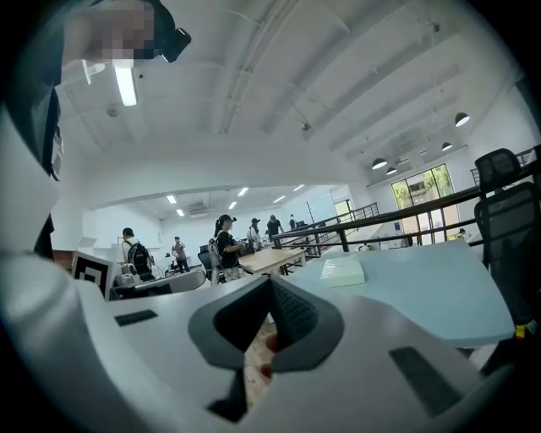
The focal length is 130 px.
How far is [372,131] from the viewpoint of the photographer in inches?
137.51

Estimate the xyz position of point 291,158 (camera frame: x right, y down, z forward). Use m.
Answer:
(0.546, -1.546, 3.431)

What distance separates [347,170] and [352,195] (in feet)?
3.952

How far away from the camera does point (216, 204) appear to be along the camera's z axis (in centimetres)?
592.7

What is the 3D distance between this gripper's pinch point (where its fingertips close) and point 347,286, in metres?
0.702

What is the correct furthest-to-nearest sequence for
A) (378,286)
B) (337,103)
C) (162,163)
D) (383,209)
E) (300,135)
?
(383,209) > (300,135) > (337,103) > (162,163) > (378,286)

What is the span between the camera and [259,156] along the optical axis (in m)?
2.875

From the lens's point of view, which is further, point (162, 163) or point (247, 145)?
point (247, 145)

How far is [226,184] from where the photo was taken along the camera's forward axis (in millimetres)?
2335

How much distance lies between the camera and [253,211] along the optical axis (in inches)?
231.80

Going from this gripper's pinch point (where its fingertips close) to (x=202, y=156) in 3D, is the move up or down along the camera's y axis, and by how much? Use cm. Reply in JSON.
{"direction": "up", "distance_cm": 115.8}

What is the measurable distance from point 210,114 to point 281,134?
2034 mm

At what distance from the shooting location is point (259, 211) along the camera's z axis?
5.855m

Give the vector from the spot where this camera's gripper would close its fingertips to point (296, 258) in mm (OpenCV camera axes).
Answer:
(338, 554, 1557)

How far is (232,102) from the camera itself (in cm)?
154.2

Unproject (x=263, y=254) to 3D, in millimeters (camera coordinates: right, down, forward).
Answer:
(-150, 734, 2199)

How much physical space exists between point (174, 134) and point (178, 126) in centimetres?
18.7

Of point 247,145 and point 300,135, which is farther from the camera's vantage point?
point 300,135

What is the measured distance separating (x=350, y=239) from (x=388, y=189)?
3.977 meters

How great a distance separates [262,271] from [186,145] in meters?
2.591

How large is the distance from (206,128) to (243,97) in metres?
1.041

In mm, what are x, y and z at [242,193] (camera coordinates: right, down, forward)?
(-1158, -791, 4911)

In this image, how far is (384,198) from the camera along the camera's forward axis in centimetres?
530.3

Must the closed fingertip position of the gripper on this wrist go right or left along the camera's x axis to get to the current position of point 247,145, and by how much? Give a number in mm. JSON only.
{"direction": "left", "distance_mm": 563}

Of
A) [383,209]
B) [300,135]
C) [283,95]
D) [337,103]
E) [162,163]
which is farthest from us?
[383,209]

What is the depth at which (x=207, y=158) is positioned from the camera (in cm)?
221.9

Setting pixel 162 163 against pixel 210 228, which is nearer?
pixel 162 163
